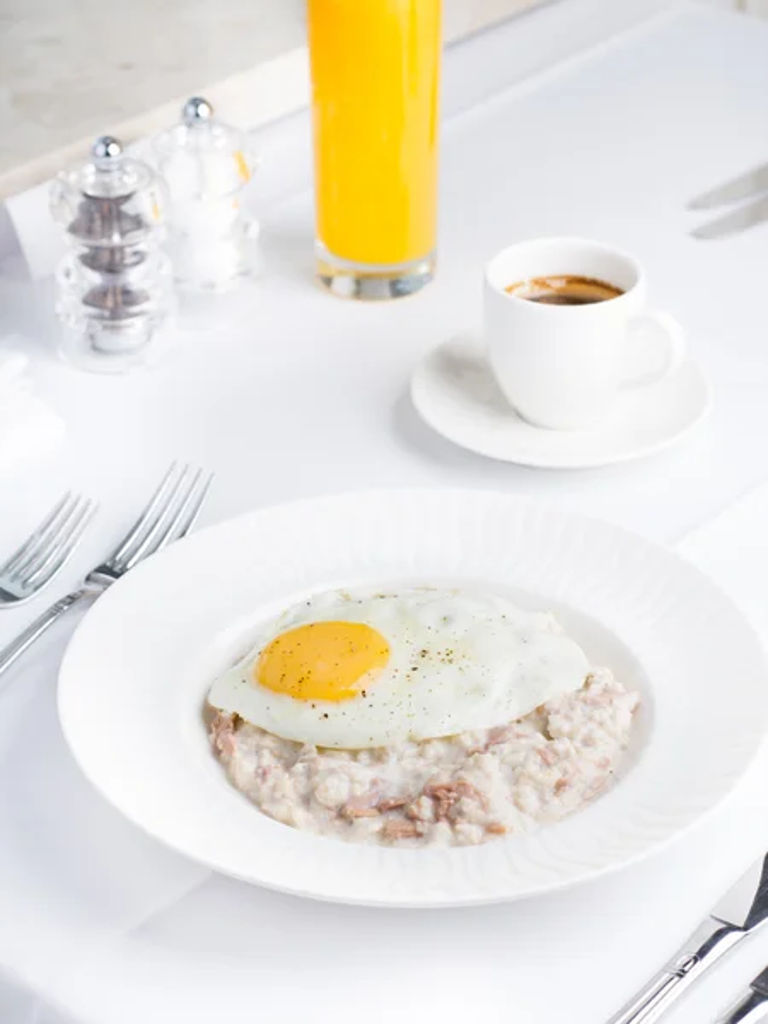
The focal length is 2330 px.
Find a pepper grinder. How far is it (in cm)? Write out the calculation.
Position in the image: (113, 261)
Endpoints: (108, 135), (118, 372)
Apparent size = √((118 - 108)² + (372 - 135)²) = 237 px
True size ≈ 11.0 cm
Distance = focal length · true size / apparent size = 2330 · 11.0 / 237 = 108.1 cm
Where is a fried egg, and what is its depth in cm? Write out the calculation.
Position in the image: (400, 666)
Endpoints: (212, 686), (581, 652)
Apparent size = √((581 - 212)² + (686 - 652)²) = 371 px
True size ≈ 13.1 cm
Distance = focal length · true size / apparent size = 2330 · 13.1 / 371 = 82.3 cm
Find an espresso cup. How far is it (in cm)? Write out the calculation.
Position in the image: (576, 335)
Endpoints: (485, 287), (661, 378)
Apparent size = √((661 - 485)² + (378 - 287)²) = 198 px
True size ≈ 8.4 cm
Distance = focal length · true size / apparent size = 2330 · 8.4 / 198 = 98.8 cm
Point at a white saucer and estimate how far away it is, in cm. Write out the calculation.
Position in the image: (524, 444)
Endpoints: (412, 396), (692, 427)
Apparent size = √((692 - 412)² + (427 - 396)²) = 282 px
True size ≈ 12.1 cm
Distance = focal length · true size / apparent size = 2330 · 12.1 / 282 = 100.0 cm
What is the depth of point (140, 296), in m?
1.085
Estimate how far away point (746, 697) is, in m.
0.819
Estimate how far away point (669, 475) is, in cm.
98.5
